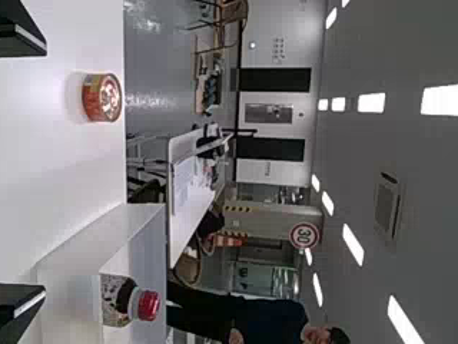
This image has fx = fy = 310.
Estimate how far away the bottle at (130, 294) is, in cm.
39.7
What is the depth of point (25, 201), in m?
0.366
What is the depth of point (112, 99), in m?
0.489
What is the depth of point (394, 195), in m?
3.913
